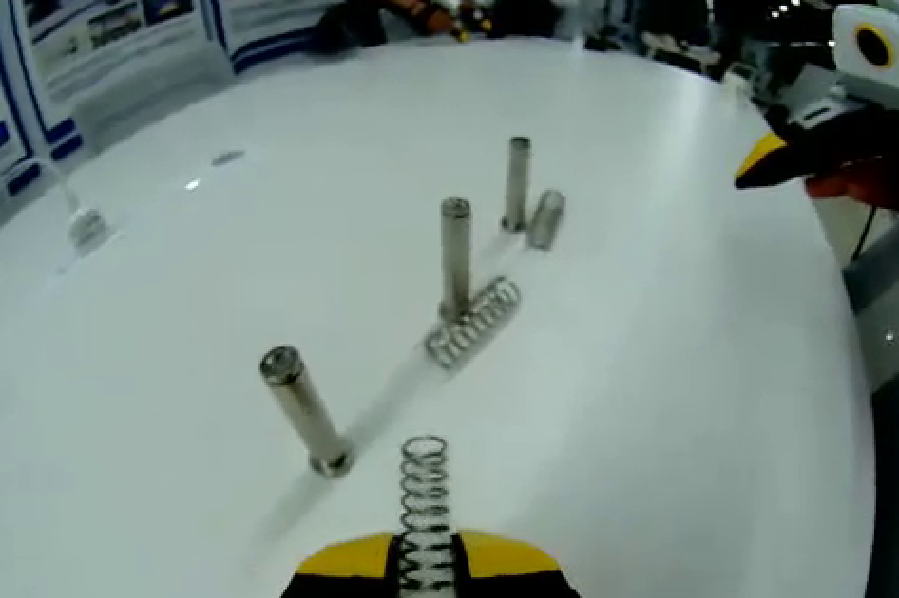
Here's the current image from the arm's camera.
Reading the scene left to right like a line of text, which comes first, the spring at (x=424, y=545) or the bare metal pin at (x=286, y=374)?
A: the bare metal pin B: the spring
A
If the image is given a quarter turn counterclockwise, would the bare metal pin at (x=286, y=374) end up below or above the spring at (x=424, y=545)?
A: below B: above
A
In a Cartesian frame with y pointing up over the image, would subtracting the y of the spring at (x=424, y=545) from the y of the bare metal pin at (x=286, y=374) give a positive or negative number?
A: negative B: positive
B
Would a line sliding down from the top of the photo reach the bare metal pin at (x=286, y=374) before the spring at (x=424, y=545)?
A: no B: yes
B
